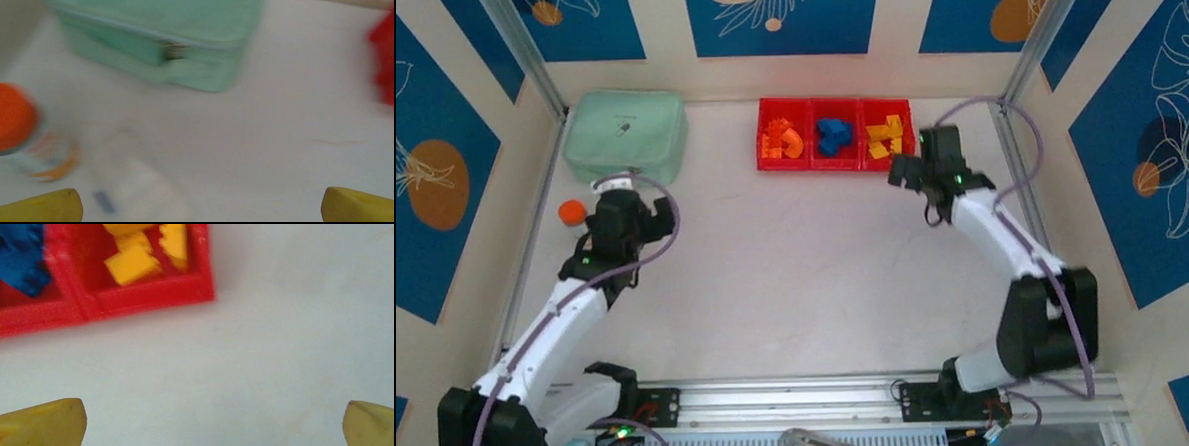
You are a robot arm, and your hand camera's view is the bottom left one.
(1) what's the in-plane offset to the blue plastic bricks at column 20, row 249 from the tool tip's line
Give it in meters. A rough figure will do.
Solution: left by 0.18 meters and up by 0.02 meters
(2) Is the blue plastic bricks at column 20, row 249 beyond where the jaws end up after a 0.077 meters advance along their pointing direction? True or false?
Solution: true
